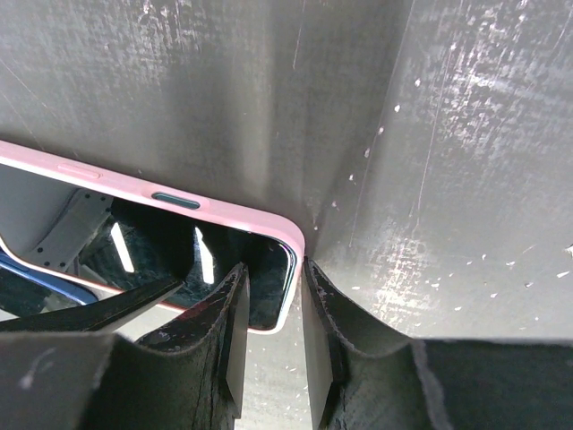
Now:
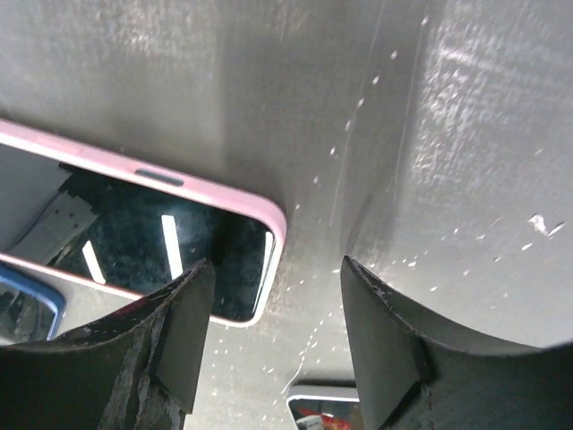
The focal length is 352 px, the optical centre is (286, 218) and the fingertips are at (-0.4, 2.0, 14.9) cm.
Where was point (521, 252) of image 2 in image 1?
[556, 279]
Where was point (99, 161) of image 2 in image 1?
[115, 186]
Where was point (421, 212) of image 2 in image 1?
[446, 237]
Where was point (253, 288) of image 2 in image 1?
[274, 301]
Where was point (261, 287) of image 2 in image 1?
[282, 299]
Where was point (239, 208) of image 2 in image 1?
[255, 228]
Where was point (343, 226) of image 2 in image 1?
[363, 246]
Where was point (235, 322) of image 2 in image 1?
[259, 330]
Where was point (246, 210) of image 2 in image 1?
[262, 231]
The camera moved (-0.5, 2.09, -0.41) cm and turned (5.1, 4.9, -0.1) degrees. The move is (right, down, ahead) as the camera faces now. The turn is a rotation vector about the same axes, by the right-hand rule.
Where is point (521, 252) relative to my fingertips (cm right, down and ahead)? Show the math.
In image 1: (556, 279)
Lens distortion: small
Without the rotation = (556, 279) rotated by (-5.1, -4.9, 0.1) degrees = (515, 308)
Shift in y = 308 - 252 = 56 px
Pixels from centre = 308 - 218 = 90 px
Depth = (focal length * move down - pixels from centre * move ahead) / shift = (352 * 2.09 - 90 * (-0.41)) / 56 = (735.68 - (-36.9)) / 56 = 772.58 / 56 = 13.8 cm
Right of the camera = (x - centre x) * depth / focal length = (521 - 286) * 13.8 / 352 = 9.2 cm
Down from the camera = (y - centre y) * depth / focal length = (252 - 218) * 13.8 / 352 = 1.3 cm
From the fingertips = (right, down, depth) - fingertips = (9.2, 1.3, 13.8) - (-0.4, 2.0, 14.9) = (9.6, -0.7, -1.1) cm
Would the fingertips close on that exact spot? no
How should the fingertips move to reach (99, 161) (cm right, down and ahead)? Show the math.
In image 1: (115, 186)
Lens distortion: small
Without the rotation = (115, 186) rotated by (-5.1, -4.9, 0.1) degrees = (77, 216)
Shift in y = 216 - 161 = 55 px
Pixels from centre = 216 - 218 = -2 px
Depth = (focal length * move down - pixels from centre * move ahead) / shift = (352 * 2.09 - (-2) * (-0.41)) / 55 = (735.68 - 0.82) / 55 = 734.86 / 55 = 13.4 cm
Right of the camera = (x - centre x) * depth / focal length = (99 - 286) * 13.4 / 352 = -7.1 cm
Down from the camera = (y - centre y) * depth / focal length = (161 - 218) * 13.4 / 352 = -2.2 cm
From the fingertips = (right, down, depth) - fingertips = (-7.1, -2.2, 13.4) - (-0.4, 2.0, 14.9) = (-6.7, -4.2, -1.5) cm
Would the fingertips close on that exact spot? no
